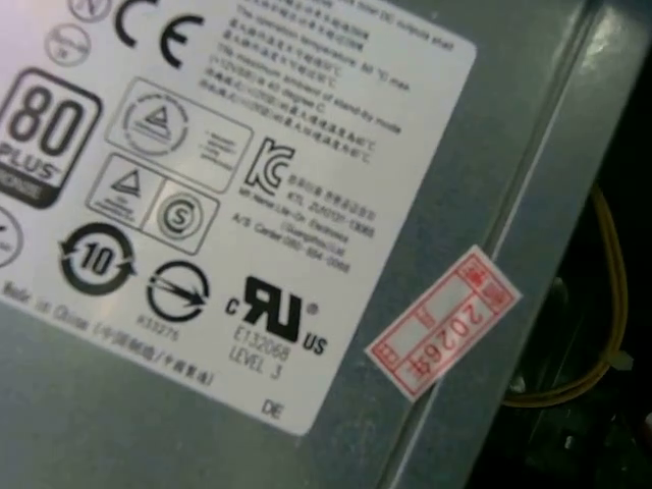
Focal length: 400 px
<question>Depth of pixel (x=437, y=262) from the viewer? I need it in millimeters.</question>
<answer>40 millimeters.</answer>
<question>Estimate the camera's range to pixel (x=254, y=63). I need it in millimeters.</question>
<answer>40 millimeters.</answer>
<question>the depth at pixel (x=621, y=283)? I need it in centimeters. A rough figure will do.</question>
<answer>11 centimeters.</answer>
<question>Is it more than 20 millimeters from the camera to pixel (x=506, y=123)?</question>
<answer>Yes.</answer>
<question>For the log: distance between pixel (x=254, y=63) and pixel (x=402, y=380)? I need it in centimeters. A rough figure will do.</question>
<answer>3 centimeters.</answer>
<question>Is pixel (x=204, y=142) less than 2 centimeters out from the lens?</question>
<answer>No.</answer>
